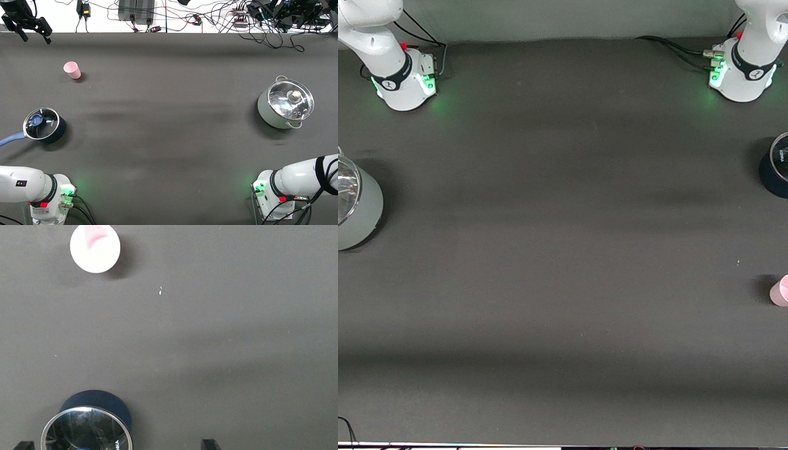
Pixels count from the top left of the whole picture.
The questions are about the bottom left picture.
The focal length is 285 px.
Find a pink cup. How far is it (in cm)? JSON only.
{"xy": [95, 247], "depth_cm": 50.1}
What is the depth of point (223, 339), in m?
0.55
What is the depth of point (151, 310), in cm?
53.7
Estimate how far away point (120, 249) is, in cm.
50.7
